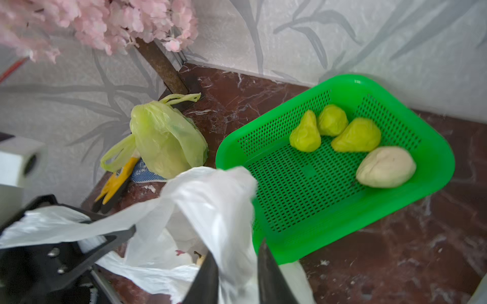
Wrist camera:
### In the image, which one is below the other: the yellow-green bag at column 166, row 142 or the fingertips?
the fingertips

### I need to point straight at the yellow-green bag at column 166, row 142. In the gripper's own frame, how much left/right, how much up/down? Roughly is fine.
left 7 inches and down 3 inches

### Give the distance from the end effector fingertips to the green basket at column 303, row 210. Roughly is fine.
13 inches

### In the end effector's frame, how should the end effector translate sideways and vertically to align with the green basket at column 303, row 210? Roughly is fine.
right 6 inches and down 8 inches

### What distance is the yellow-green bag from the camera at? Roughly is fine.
16 inches

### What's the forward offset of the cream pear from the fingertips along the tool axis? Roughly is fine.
8 inches

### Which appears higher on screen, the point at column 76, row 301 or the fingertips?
the fingertips

